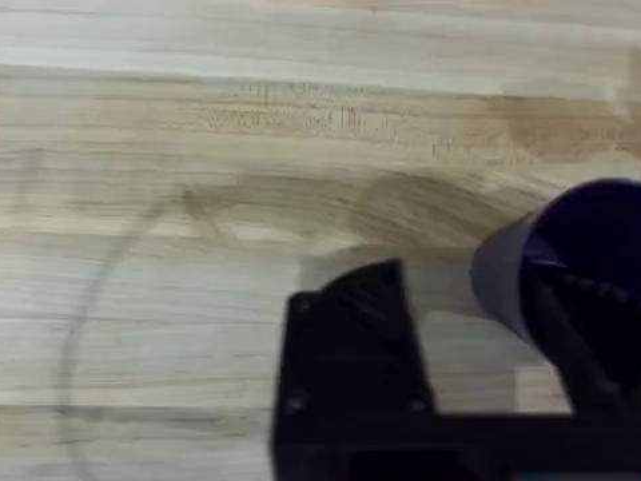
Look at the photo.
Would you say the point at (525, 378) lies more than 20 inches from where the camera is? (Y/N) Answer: N.
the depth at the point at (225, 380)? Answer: 26.6 centimeters.
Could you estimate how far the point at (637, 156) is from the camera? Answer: 27.8 centimeters.
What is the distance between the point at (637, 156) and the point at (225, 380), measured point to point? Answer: 27.1 centimeters.
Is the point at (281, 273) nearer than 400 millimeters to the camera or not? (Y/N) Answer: Y.
